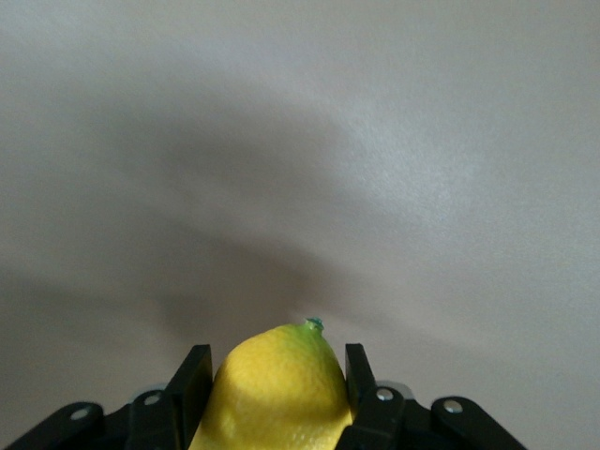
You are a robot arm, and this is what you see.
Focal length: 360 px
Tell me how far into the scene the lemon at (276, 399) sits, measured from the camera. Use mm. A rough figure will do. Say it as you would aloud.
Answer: one hundred twenty-seven millimetres
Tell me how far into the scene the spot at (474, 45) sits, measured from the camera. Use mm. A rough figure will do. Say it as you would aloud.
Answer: one hundred eighty-three millimetres
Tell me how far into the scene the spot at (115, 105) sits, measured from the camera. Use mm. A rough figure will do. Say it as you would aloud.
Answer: one hundred ninety-two millimetres
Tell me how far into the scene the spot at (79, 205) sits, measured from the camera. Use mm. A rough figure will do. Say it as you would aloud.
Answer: two hundred four millimetres
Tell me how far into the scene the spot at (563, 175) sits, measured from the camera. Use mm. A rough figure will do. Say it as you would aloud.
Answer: one hundred ninety-five millimetres
